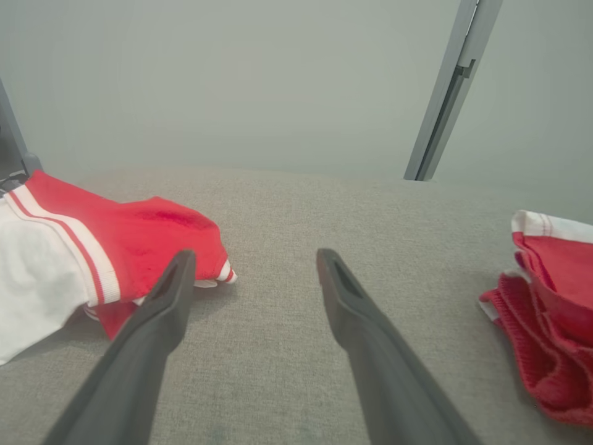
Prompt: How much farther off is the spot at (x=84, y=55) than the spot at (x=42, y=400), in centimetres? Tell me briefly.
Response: That's about 44.4 centimeters.

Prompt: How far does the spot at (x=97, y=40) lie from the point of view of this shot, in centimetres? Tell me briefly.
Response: 58.6 centimeters or so.

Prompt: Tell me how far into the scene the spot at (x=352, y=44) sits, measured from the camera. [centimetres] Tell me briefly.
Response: Roughly 61.2 centimeters.

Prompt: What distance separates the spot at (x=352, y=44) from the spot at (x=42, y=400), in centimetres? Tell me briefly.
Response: The distance is about 69.2 centimeters.

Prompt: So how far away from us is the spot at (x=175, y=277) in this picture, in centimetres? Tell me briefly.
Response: It's 8.4 centimeters away.

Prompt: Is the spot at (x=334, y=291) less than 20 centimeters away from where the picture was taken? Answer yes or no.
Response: yes

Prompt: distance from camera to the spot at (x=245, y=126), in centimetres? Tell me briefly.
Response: Its depth is about 69.4 centimeters.

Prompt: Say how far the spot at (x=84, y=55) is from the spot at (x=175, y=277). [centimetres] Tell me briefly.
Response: Roughly 75.8 centimeters.

